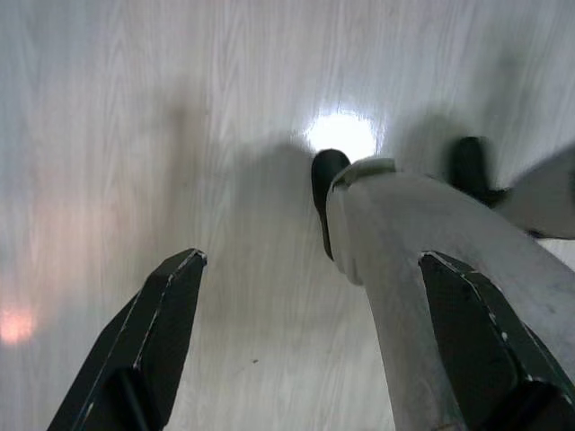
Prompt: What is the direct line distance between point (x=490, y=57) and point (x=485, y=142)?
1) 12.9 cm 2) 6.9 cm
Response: 1)

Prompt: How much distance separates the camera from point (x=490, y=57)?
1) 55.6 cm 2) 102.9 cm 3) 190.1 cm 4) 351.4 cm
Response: 1)

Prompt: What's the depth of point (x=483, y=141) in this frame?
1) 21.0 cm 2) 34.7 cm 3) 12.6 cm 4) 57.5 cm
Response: 4)

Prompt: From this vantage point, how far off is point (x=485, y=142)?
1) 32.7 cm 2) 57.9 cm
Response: 2)

